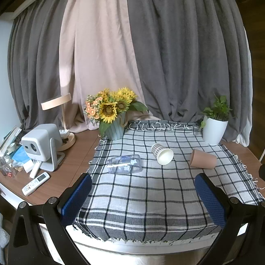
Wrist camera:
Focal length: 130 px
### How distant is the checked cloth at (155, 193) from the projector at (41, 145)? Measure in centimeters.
47.2

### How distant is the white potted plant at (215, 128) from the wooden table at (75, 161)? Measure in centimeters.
71.5

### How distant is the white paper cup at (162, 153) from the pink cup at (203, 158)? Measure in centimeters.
16.7

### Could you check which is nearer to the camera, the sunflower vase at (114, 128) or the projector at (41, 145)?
projector

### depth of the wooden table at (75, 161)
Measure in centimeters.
53.0

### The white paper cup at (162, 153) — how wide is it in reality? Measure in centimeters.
6.7

